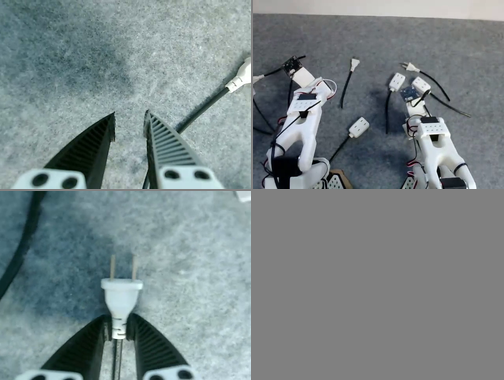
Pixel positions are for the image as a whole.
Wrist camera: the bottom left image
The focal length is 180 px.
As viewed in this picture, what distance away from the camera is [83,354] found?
3.44 inches

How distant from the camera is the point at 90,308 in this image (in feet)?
0.38

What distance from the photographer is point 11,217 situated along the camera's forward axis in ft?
0.32

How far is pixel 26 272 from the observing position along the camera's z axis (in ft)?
0.35

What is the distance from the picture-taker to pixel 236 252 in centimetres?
11.1

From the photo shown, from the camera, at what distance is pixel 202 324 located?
12.1cm

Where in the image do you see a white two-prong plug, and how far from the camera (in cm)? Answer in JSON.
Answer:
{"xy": [120, 292], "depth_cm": 10.0}

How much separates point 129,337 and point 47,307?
0.06m

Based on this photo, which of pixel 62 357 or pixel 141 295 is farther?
pixel 141 295

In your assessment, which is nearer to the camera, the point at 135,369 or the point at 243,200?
the point at 243,200

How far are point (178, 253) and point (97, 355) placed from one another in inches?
2.95

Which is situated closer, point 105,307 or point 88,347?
point 88,347

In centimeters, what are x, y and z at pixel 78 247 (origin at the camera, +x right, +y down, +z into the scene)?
(-3.0, -2.2, 10.4)

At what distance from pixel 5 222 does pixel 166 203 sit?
91 millimetres

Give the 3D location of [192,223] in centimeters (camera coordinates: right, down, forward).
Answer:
(3.7, -3.6, 10.5)

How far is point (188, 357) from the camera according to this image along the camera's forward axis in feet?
0.42

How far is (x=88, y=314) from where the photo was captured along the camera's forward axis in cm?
11.5

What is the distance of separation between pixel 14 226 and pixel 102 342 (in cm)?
8.3
